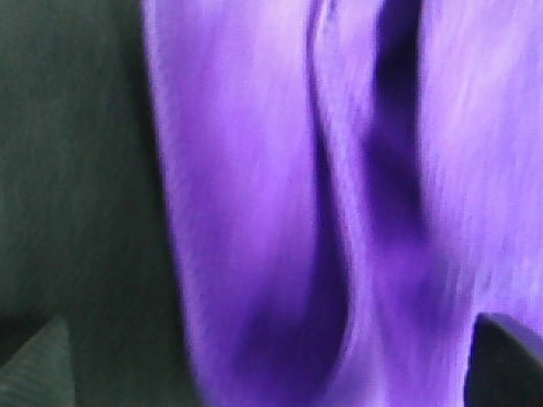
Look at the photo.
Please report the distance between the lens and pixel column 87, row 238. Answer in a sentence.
The distance between the lens and pixel column 87, row 238 is 11.5 cm.
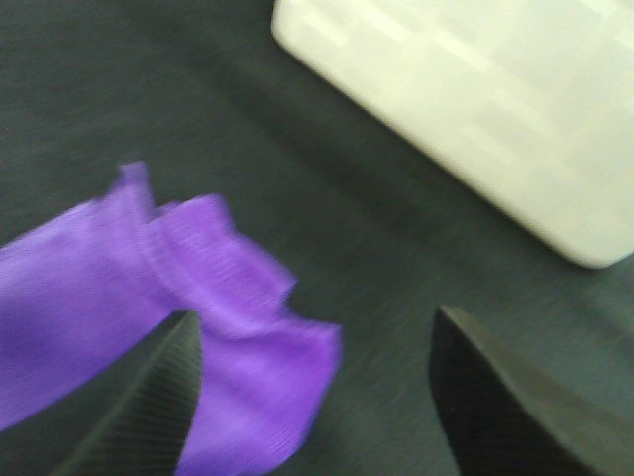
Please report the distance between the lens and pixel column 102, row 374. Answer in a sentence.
The distance between the lens and pixel column 102, row 374 is 8.6 cm.
